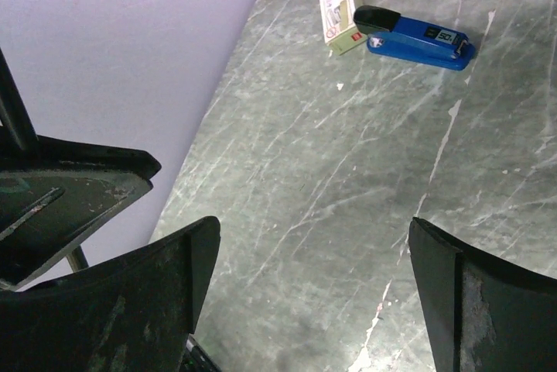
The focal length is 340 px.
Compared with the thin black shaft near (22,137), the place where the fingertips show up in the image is lower.
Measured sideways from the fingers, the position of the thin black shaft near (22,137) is 131 millimeters to the left.
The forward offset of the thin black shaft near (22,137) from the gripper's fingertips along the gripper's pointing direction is 30 millimeters.
